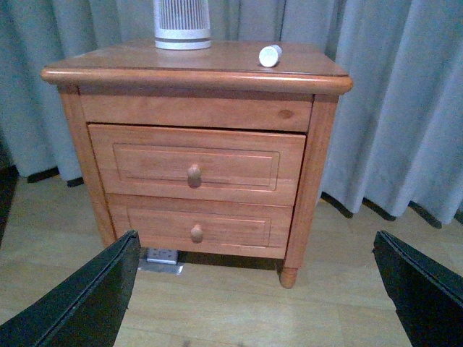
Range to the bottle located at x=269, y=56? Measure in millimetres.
439 mm
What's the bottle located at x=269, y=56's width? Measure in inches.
1.3 in
